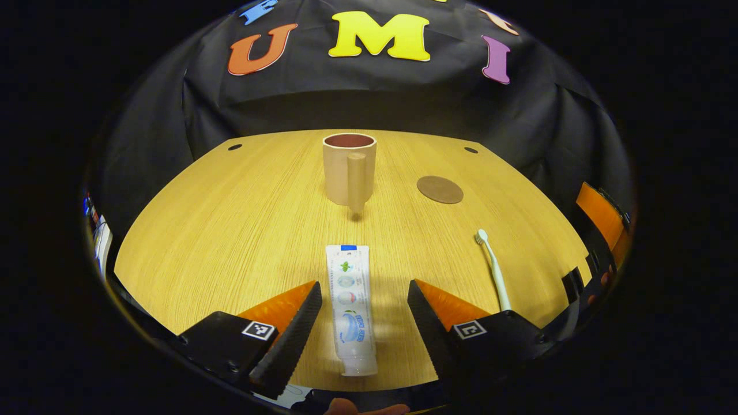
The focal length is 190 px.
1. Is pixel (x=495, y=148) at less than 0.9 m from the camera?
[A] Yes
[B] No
[A]
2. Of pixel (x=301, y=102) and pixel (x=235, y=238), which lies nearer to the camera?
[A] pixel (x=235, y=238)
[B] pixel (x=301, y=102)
[A]
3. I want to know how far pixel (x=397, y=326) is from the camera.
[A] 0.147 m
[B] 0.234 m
[A]
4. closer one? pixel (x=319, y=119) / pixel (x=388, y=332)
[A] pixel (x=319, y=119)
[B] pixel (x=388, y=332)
[B]
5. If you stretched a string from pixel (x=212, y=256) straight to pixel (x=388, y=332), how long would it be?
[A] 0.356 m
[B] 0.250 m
[B]
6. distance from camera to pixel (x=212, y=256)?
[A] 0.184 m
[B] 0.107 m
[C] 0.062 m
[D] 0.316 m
[A]
